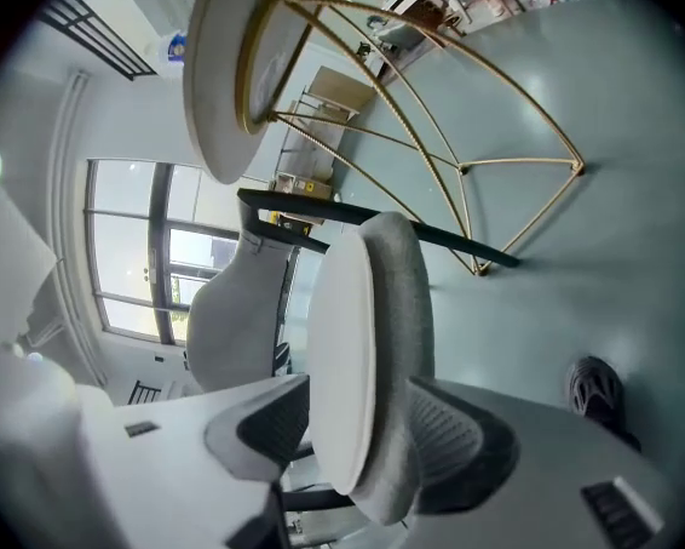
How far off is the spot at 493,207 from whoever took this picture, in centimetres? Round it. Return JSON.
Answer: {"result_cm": 45}
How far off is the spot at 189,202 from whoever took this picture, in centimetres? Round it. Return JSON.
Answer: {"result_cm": 235}
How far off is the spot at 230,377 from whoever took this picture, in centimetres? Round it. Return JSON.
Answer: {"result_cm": 39}
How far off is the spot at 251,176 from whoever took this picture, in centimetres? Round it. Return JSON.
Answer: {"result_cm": 232}
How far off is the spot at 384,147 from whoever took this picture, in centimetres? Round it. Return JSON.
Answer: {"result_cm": 118}
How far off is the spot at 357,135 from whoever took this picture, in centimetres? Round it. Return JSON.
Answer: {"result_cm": 171}
